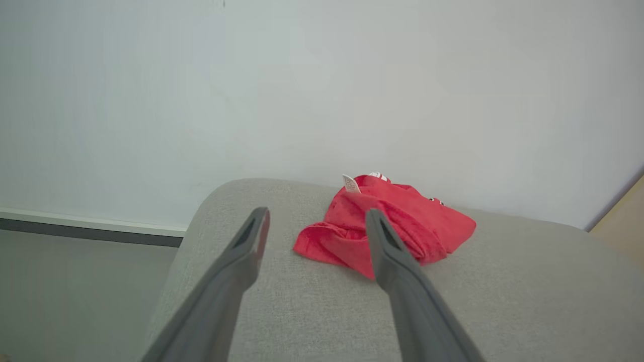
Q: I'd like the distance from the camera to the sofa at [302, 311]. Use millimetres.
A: Around 237mm.
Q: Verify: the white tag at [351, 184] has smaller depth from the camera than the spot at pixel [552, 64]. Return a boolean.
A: True
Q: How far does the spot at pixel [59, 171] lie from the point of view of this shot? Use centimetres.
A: Around 52.9cm.
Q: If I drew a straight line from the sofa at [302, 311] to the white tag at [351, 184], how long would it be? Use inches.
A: Around 6.5in.
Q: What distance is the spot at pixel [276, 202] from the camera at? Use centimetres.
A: Around 38.6cm.
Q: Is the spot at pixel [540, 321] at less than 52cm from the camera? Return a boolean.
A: True
